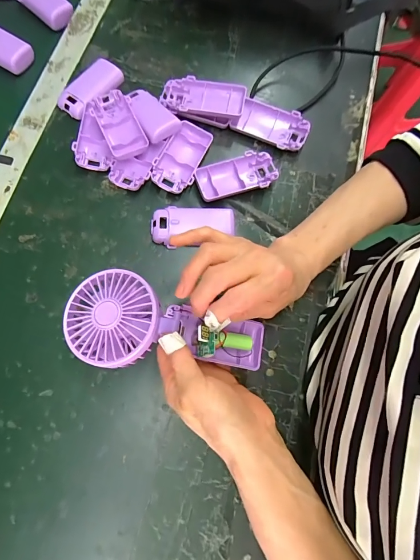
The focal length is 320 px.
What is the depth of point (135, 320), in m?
0.252
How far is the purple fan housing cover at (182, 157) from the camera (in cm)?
38.8
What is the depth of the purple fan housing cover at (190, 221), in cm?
36.4
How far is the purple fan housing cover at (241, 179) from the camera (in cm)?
38.0
